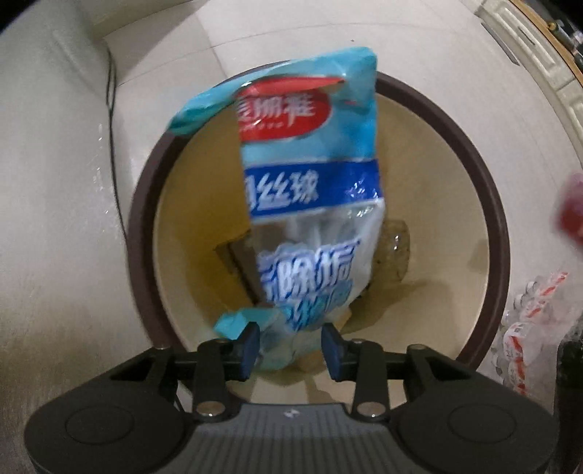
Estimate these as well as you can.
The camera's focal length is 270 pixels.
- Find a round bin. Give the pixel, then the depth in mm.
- (488, 204), 161 millimetres
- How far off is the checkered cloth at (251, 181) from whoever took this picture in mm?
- Not in this picture
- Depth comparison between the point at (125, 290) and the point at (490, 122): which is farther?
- The point at (490, 122)
